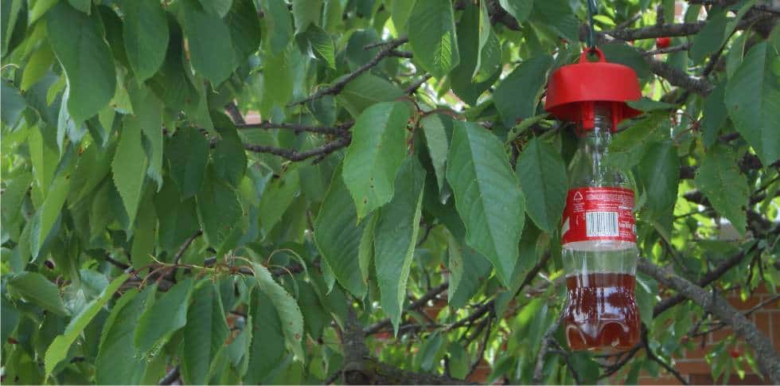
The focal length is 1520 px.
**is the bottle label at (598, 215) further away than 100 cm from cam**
Yes

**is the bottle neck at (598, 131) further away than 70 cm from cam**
Yes

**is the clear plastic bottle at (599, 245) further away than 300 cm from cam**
No

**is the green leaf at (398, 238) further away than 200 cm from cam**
No

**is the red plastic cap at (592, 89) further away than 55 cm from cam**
Yes

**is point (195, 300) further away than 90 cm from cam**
Yes

